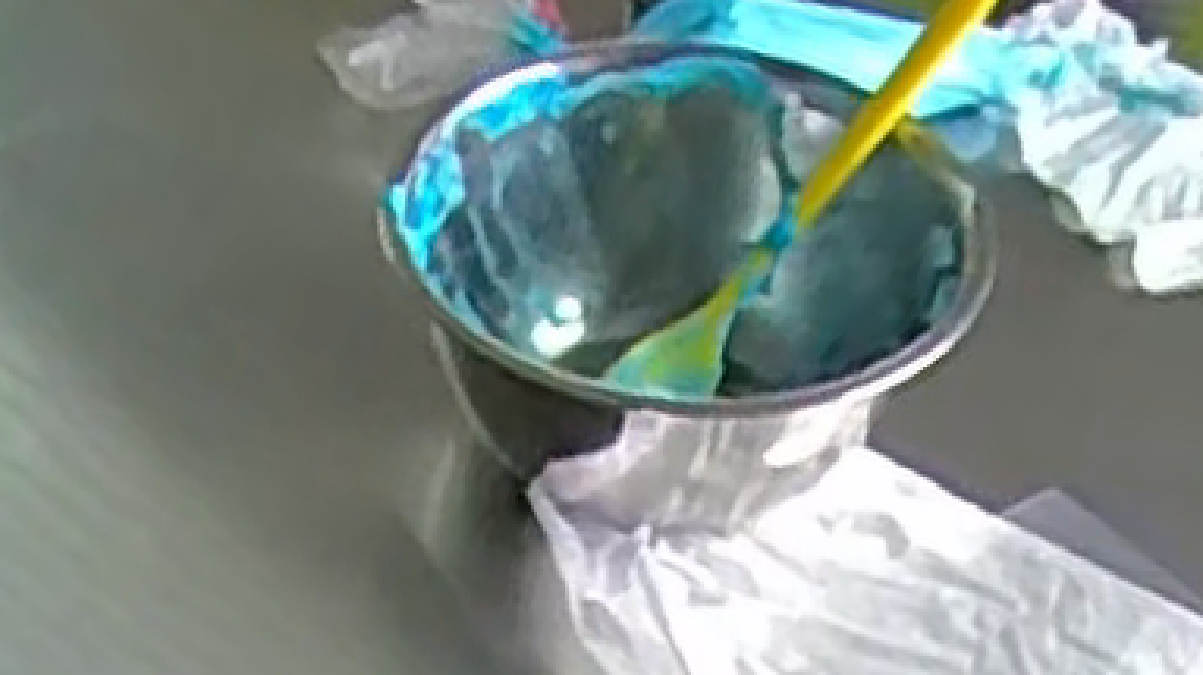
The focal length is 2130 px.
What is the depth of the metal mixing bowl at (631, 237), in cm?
65.9
